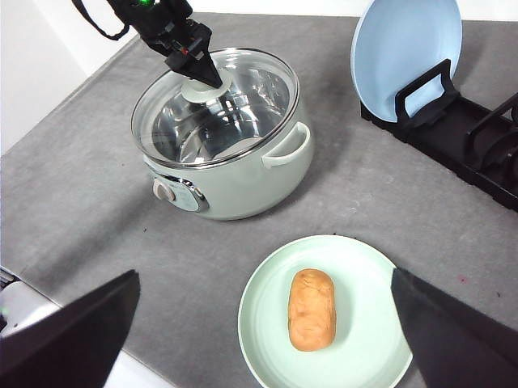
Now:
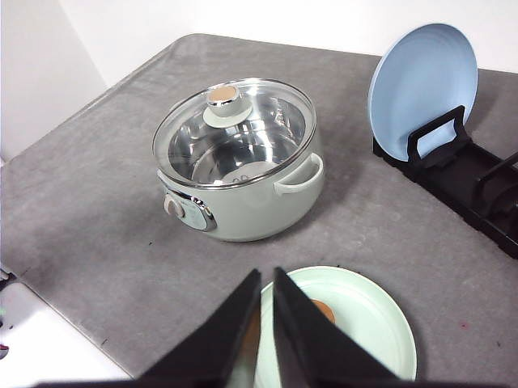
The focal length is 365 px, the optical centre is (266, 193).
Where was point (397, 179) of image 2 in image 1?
[388, 141]
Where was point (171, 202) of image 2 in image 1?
[160, 186]
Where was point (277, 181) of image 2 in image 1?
[264, 154]
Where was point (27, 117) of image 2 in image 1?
[10, 117]
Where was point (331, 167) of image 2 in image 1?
[320, 136]
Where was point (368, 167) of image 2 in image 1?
[357, 132]
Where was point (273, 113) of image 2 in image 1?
[255, 86]
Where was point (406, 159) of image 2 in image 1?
[395, 120]
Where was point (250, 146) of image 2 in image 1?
[236, 123]
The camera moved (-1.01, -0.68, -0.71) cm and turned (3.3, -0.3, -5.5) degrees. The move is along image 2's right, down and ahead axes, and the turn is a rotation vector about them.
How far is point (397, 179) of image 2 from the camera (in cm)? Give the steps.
Same point in image 1: (388, 141)
Lens distortion: small
Without the rotation = (388, 141) rotated by (-3.3, 0.3, 5.5) degrees = (393, 174)
Disparity in y = 174 - 179 = -5 px, too small to triangulate
Estimated depth: about 58.1 cm
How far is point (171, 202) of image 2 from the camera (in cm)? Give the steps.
Same point in image 1: (160, 186)
Lens distortion: small
Without the rotation = (160, 186) rotated by (-3.3, 0.3, 5.5) degrees = (162, 197)
Disparity in x = 162 - 171 = -9 px, too small to triangulate
Estimated depth: about 50.3 cm
